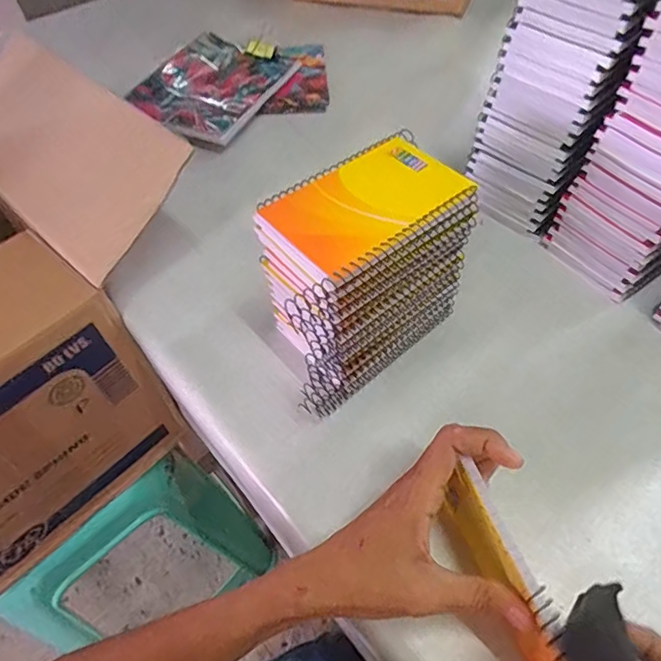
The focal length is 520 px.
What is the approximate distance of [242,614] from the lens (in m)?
0.302

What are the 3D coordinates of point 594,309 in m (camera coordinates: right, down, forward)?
(0.234, -0.018, 0.461)

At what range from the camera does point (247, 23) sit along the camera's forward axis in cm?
68.7

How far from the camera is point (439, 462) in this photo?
300 mm

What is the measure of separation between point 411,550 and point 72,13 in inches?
30.40

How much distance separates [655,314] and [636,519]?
7.14 inches

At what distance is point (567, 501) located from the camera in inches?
14.47

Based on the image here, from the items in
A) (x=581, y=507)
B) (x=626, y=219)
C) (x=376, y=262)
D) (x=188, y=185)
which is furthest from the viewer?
(x=188, y=185)

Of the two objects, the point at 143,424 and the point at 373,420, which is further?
the point at 143,424

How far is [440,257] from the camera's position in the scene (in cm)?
37.7

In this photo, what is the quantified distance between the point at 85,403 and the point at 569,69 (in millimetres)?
495

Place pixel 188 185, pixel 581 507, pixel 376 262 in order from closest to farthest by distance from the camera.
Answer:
pixel 376 262
pixel 581 507
pixel 188 185

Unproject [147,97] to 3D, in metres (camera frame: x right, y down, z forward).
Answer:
(-0.209, -0.266, 0.597)

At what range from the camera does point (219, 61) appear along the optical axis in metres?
0.631

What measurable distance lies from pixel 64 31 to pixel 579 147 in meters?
0.646

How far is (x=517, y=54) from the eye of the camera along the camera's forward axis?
16.49 inches

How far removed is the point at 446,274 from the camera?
399 mm

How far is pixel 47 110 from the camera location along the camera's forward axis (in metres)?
0.508

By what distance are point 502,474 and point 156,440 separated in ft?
1.338

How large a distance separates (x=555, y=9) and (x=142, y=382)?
0.481m

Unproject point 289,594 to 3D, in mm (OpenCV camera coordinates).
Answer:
(-24, 151, 299)

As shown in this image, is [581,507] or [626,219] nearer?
[581,507]

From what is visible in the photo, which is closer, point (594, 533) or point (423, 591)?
point (423, 591)
